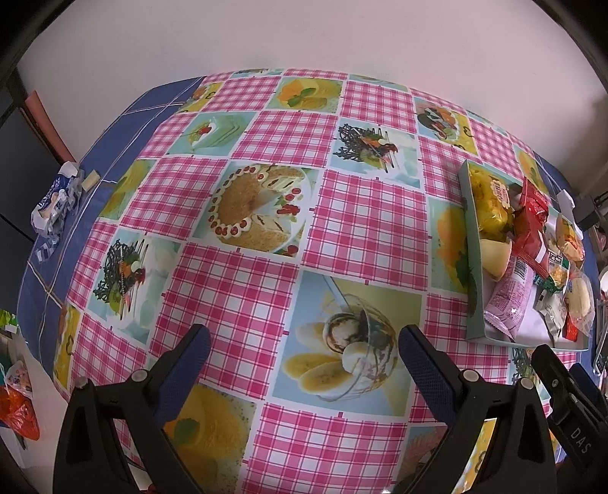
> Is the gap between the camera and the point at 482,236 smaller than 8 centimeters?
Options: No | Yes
No
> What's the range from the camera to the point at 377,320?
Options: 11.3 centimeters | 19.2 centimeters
19.2 centimeters
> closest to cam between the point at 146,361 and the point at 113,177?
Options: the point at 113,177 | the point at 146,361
the point at 146,361
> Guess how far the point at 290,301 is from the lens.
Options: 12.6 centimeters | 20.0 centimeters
20.0 centimeters
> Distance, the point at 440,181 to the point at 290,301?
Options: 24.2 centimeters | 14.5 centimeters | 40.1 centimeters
24.2 centimeters
